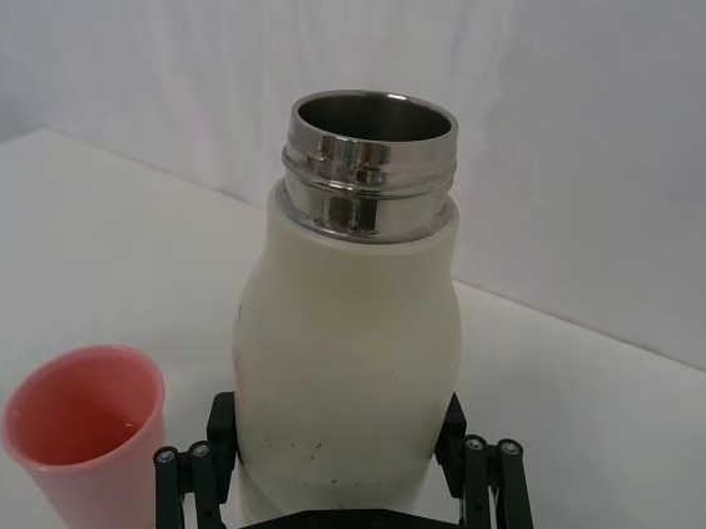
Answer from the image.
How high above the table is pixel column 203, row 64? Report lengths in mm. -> 145
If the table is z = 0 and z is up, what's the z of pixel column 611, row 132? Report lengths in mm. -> 161
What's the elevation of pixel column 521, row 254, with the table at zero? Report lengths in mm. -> 49
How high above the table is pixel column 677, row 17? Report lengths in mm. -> 231
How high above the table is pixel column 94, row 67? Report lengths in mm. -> 115
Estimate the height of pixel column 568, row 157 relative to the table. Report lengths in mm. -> 137
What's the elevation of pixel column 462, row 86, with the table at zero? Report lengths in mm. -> 171
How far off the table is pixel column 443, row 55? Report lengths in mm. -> 190
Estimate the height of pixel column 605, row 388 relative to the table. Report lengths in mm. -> 0
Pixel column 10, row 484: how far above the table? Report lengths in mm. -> 0
